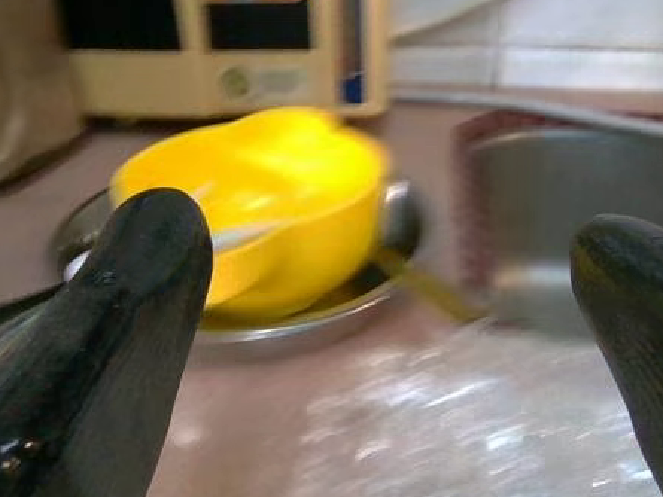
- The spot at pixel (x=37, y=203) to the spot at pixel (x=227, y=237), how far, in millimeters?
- About 205 millimeters.
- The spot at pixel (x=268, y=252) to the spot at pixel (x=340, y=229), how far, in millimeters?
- About 32 millimeters.
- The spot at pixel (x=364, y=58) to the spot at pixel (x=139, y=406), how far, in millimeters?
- About 344 millimeters.
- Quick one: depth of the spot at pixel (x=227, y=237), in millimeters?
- The depth is 190 millimeters.
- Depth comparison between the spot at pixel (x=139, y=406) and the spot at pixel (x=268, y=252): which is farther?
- It's the spot at pixel (x=268, y=252).
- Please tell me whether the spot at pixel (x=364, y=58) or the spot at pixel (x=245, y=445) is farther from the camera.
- The spot at pixel (x=364, y=58), by depth.
